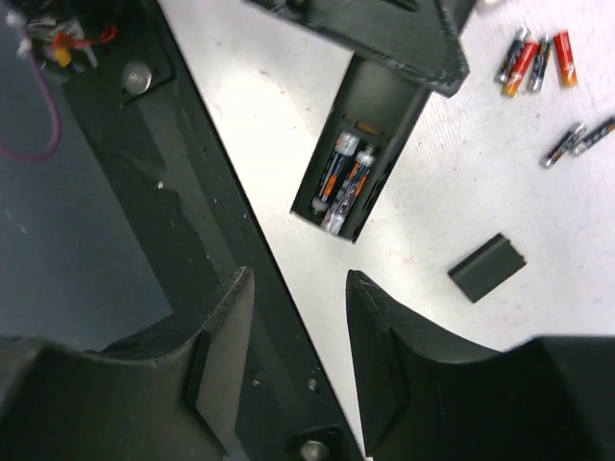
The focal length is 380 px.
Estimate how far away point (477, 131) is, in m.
0.333
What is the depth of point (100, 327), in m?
0.455
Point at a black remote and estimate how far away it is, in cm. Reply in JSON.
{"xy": [384, 107], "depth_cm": 17.0}
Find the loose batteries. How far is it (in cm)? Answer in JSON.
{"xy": [541, 56], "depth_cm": 30.5}
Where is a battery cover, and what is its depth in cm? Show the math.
Location: (487, 267)
Endpoints: (460, 288), (513, 247)
Span in the image = sqrt((513 - 460)^2 + (288 - 247)^2) = 67 px
Actual span: about 6.0 cm
Depth = focal length * actual span / span in the image = 380 * 6.0 / 67 = 34.0 cm
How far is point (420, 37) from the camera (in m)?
0.149
